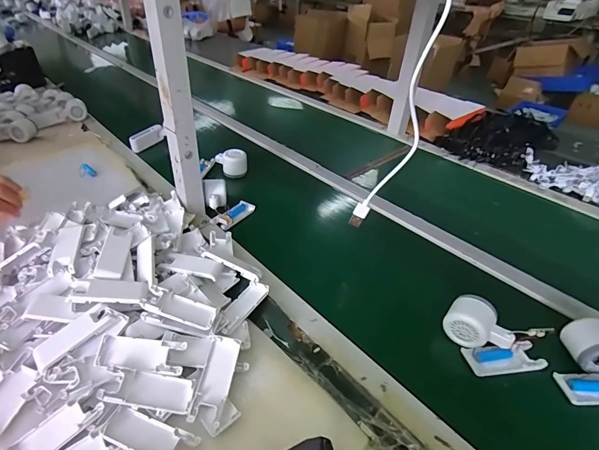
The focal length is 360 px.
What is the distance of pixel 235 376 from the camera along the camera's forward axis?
17.83 inches

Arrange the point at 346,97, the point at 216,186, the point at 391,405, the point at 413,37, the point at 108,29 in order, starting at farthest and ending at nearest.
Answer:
the point at 108,29
the point at 346,97
the point at 413,37
the point at 216,186
the point at 391,405

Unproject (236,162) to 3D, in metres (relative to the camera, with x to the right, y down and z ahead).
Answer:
(-0.155, -0.151, 0.857)

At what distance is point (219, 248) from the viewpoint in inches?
24.61

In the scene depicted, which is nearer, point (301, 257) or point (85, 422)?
point (85, 422)

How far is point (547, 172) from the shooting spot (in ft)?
3.103

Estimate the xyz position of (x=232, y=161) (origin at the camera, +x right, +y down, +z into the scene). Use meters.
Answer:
(-0.165, -0.152, 0.854)

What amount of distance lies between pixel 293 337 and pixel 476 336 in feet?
0.828

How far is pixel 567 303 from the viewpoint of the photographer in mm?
625

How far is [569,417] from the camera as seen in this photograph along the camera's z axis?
1.583ft

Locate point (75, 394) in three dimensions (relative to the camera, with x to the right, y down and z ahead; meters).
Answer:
(-0.263, 0.198, 0.399)

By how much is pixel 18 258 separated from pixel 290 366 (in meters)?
0.443

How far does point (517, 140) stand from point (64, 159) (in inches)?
47.55

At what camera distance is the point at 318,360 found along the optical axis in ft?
1.638

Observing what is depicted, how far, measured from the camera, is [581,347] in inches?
20.54

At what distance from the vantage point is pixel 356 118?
1.234 m

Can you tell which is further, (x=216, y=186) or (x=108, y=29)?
(x=108, y=29)

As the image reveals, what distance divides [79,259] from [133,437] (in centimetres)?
29.0

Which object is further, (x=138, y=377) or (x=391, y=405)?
(x=391, y=405)

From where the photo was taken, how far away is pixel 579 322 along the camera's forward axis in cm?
53.7

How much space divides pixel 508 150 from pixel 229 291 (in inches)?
34.19

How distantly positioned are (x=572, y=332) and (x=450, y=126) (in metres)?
0.711

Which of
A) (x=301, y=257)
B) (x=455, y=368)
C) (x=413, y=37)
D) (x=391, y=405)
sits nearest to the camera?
(x=391, y=405)
